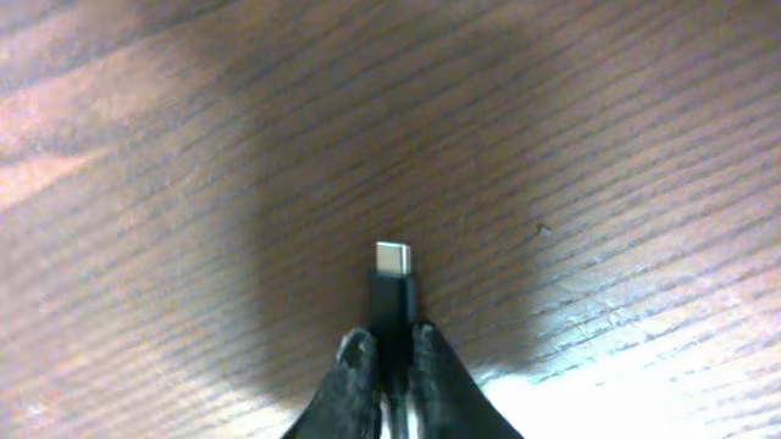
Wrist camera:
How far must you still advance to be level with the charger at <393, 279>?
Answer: About 0.8 centimetres along the axis.
